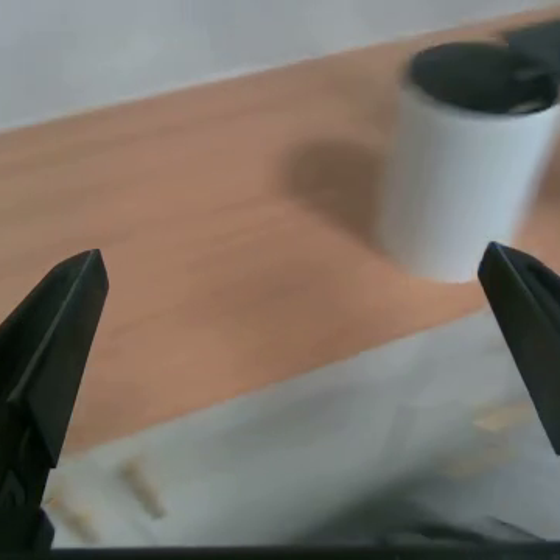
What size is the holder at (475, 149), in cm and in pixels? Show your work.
True size ≈ 22.8 cm
Endpoints: (449, 280), (497, 44)
Size in the image = sqrt((497 - 449)^2 + (280 - 44)^2) = 241 px
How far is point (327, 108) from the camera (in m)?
0.781
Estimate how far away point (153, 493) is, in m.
0.607
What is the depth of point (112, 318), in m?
0.522
